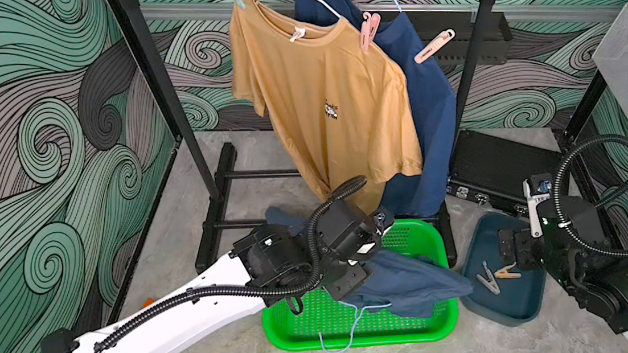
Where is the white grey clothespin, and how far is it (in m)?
(489, 280), 0.919 m
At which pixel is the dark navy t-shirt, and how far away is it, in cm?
(397, 36), 64.0 cm
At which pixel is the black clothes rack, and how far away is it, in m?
(214, 224), 0.988 m
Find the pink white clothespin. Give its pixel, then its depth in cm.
(436, 44), 58.3 cm
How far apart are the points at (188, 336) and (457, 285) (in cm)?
53.0
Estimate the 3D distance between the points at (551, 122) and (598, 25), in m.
0.324
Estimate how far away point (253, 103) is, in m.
0.938
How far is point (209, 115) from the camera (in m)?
1.233
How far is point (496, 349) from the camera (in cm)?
84.1
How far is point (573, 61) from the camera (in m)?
1.099
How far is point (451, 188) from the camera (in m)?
1.058
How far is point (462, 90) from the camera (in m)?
0.802
